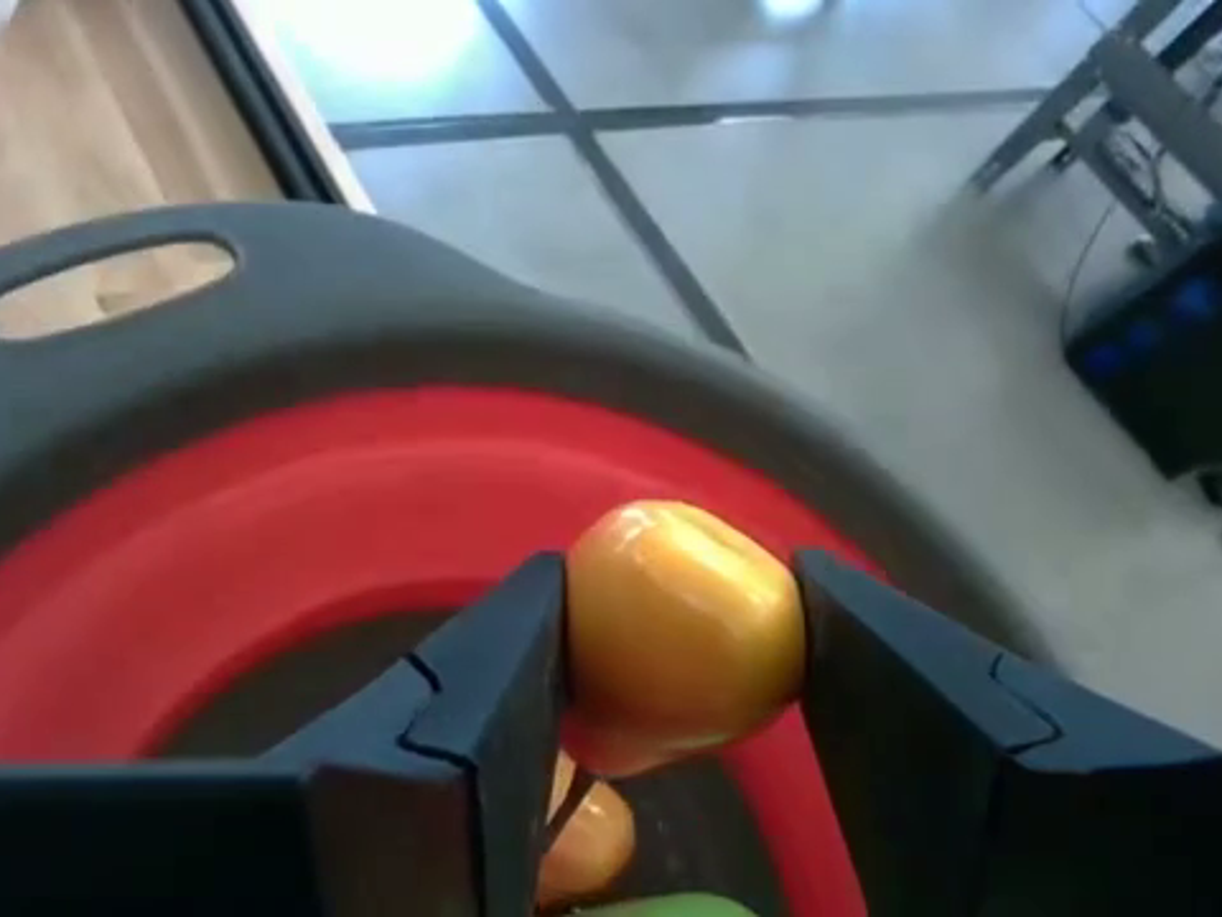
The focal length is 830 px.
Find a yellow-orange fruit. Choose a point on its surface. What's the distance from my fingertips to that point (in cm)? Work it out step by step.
Where the fingertips would meet: at (698, 598), depth: about 10.9 cm
Yellow-orange fruit: at (686, 640), depth: about 9.2 cm
Forward = object depth - fingertip depth = 9.2 - 10.9 = -1.7 cm
Right of the fingertips: about -0.3 cm
Down from the fingertips: about 0.2 cm
Distance = sqrt(forward^2 + right^2 + down^2) = sqrt((-1.7)^2 + (-0.3)^2 + 0.2^2) = 1.7 cm
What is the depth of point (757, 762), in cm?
17.6
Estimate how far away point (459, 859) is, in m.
0.060
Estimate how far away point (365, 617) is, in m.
0.156
